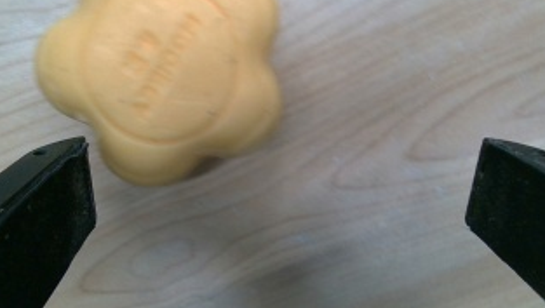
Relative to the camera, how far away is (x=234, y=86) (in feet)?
0.296

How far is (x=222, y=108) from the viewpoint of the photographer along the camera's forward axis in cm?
9.1

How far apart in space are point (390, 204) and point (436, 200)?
0.016m

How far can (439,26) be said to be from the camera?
0.126 m

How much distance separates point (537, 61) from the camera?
5.19 inches

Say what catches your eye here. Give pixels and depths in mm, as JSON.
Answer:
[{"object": "orange flower-shaped soap bar", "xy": [161, 63], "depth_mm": 87}]

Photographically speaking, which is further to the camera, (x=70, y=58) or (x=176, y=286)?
(x=176, y=286)

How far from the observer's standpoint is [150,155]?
9.3 cm

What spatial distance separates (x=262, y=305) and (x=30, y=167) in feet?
0.329

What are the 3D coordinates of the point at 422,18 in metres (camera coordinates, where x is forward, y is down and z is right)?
(0.125, -0.044, 0.048)

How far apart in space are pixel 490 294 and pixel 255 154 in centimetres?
10.3

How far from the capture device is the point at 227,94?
0.296 feet

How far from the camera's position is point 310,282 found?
14.1 centimetres

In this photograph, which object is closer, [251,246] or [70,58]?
[70,58]

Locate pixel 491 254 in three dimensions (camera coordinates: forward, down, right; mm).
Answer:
(145, 37, 80)

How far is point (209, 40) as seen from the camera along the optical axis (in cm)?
8.7

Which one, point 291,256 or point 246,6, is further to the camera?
point 291,256

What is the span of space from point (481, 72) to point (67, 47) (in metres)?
0.127
